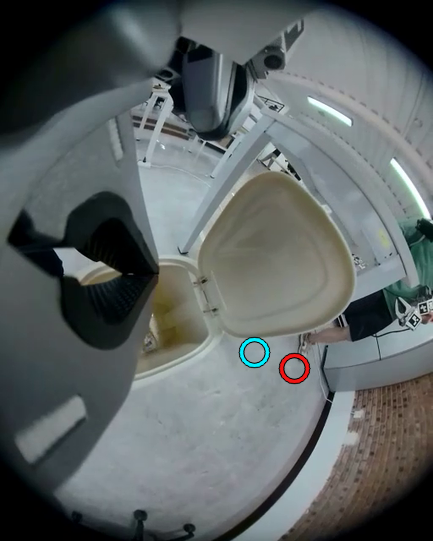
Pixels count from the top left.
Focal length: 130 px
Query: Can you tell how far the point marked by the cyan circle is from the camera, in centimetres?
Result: The depth at the point marked by the cyan circle is 71.5 centimetres.
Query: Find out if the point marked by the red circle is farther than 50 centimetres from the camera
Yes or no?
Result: Yes.
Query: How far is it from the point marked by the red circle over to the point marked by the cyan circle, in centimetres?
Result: The straight-line distance between the point marked by the red circle and the point marked by the cyan circle is 50.2 centimetres.
